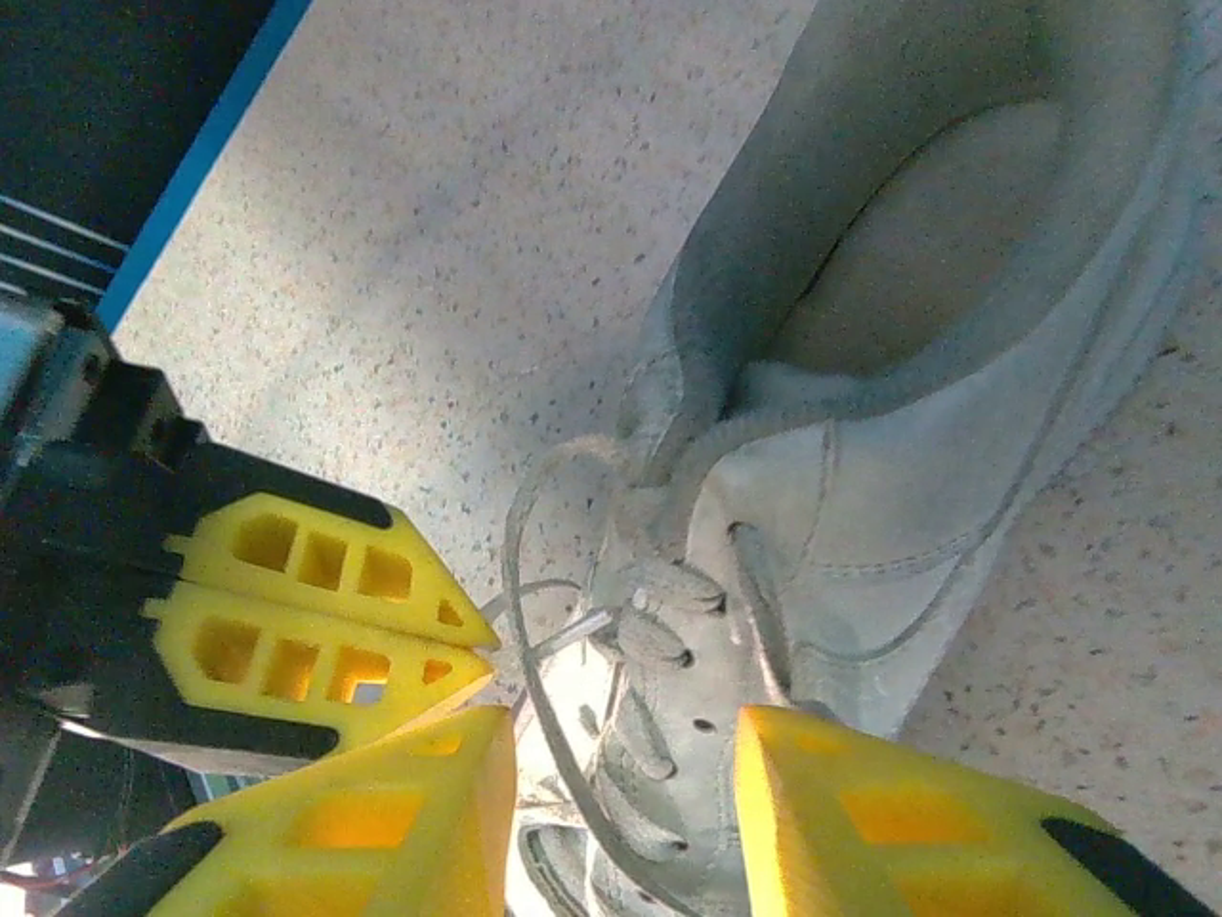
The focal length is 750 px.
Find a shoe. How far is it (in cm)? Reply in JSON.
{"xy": [927, 276], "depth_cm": 19.3}
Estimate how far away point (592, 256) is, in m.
0.27
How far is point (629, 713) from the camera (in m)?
0.13
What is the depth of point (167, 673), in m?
0.12
